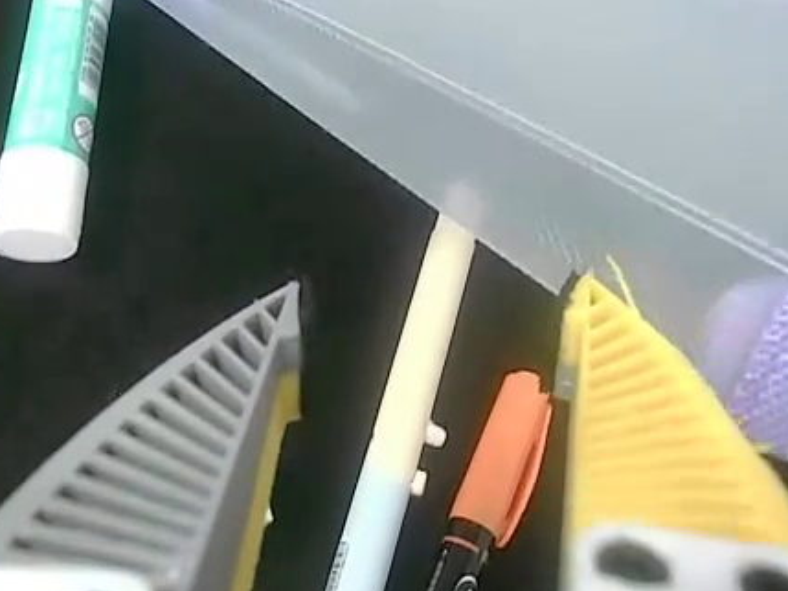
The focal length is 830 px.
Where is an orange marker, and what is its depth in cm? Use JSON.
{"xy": [484, 474], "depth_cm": 20.1}
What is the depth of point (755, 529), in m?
0.08
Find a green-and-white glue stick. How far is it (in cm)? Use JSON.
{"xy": [46, 107], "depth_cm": 21.2}
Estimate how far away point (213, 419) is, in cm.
10.0
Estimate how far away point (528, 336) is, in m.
0.23
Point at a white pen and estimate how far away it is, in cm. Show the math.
Location: (406, 428)
Endpoints: (376, 421), (425, 436)
Apparent span = √((425 − 376)² + (436 − 421)²) = 51 px
Actual span ≈ 1.3 cm
Distance = focal length × actual span / apparent span = 830 × 1.3 / 51 = 21.2 cm
